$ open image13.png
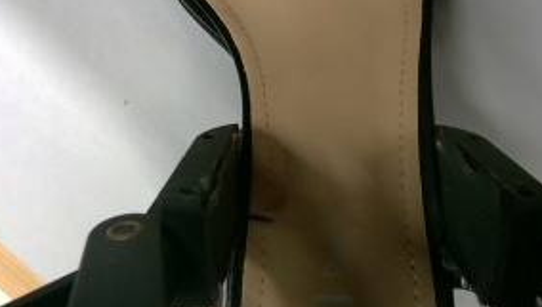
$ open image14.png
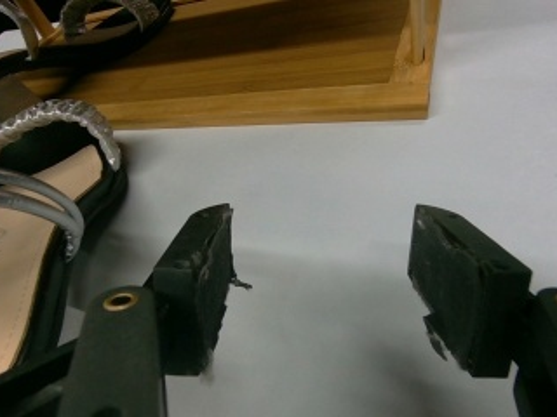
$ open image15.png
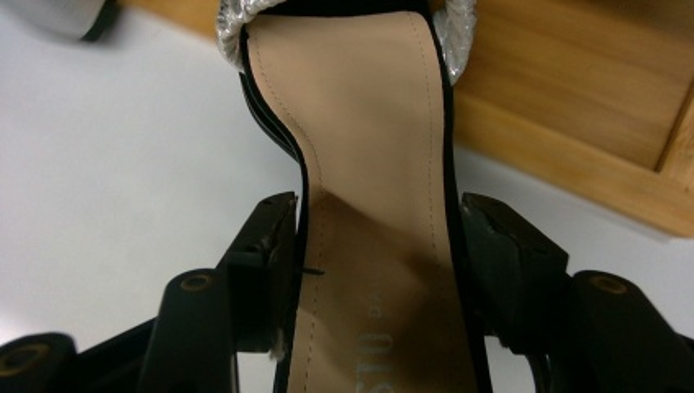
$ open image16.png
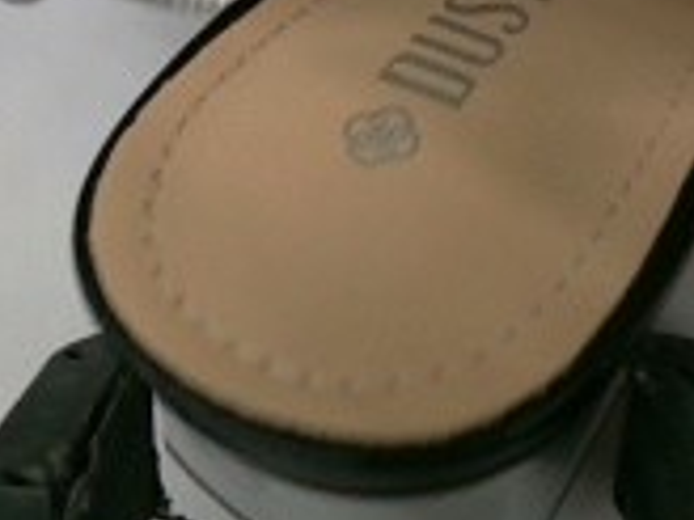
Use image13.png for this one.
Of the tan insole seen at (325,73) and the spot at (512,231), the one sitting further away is the tan insole seen at (325,73).
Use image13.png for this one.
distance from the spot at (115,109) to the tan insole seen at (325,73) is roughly 94 millimeters
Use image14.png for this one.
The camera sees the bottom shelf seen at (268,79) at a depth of 245 millimeters.
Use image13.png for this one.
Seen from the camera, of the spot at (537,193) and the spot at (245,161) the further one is the spot at (245,161).
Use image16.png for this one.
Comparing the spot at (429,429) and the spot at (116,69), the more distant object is the spot at (116,69).
